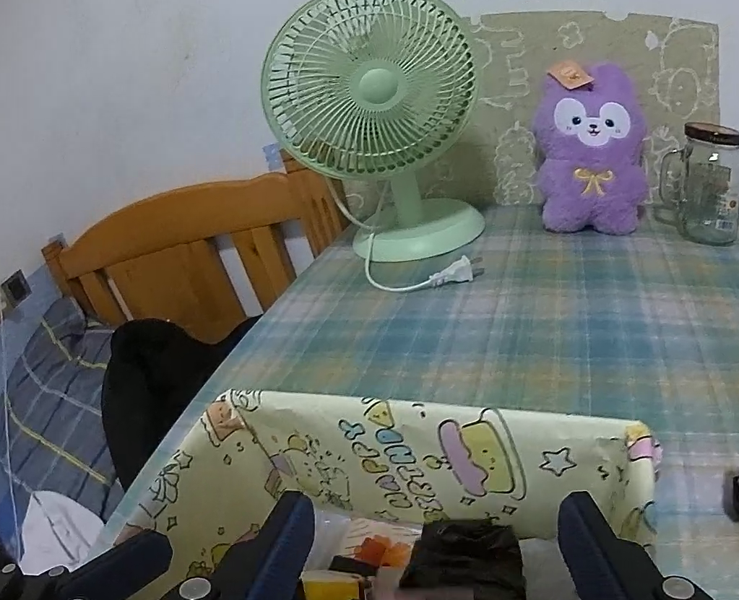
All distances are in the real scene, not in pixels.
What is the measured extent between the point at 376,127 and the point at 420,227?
0.547ft

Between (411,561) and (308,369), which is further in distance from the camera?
(308,369)

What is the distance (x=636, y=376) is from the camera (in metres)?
0.274

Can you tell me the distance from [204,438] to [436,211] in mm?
461

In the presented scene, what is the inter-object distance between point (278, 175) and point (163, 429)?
462 mm

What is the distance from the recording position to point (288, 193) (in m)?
0.693

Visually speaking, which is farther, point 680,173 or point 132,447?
point 132,447

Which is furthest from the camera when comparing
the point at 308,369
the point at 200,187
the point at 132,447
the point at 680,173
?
the point at 200,187

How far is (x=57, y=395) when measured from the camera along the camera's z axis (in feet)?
2.657

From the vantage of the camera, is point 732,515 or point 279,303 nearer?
point 732,515

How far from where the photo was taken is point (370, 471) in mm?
190

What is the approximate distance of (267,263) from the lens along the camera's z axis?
79.3 cm

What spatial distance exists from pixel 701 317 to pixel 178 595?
0.408 metres

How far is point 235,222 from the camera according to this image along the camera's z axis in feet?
2.501

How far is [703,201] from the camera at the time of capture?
1.301 feet

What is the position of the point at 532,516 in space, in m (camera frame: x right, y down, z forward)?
(0.069, 0.091, 0.164)

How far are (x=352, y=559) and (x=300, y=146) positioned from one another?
0.379 meters

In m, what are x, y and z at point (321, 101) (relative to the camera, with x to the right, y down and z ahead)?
(-0.051, -0.195, 0.404)

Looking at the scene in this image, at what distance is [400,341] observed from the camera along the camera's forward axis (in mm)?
384

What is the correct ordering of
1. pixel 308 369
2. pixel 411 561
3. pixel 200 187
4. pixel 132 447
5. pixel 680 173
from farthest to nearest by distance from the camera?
1. pixel 200 187
2. pixel 132 447
3. pixel 680 173
4. pixel 308 369
5. pixel 411 561

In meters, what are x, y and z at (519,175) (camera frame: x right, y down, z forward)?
(0.203, -0.182, 0.587)

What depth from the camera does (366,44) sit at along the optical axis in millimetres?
378

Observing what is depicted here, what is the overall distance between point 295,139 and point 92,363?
0.762 m
